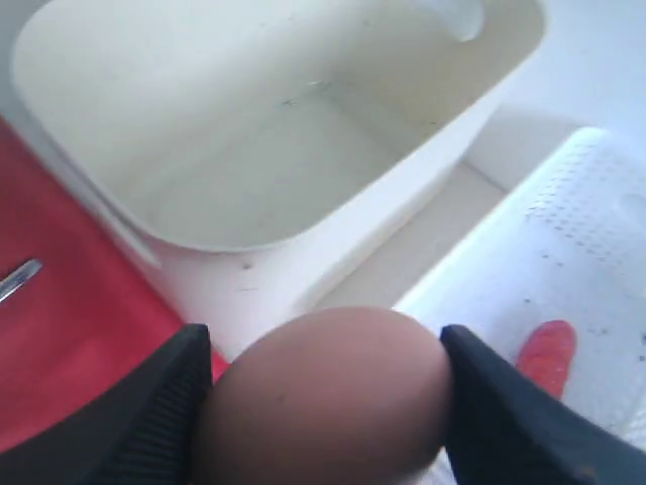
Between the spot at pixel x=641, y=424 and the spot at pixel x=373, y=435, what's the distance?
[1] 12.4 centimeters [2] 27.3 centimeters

[2] 27.3 centimeters

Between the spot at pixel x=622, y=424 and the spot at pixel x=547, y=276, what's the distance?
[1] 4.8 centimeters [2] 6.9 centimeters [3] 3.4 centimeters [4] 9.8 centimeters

[4] 9.8 centimeters

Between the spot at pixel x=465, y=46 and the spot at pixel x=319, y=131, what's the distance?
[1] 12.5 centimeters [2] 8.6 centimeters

[1] 12.5 centimeters

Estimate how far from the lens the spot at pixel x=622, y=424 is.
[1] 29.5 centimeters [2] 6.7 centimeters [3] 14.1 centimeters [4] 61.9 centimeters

[1] 29.5 centimeters

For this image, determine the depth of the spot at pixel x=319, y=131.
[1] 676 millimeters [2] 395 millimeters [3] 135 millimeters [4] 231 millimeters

[2] 395 millimeters

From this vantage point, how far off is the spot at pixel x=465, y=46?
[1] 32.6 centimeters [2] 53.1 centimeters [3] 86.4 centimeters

[1] 32.6 centimeters

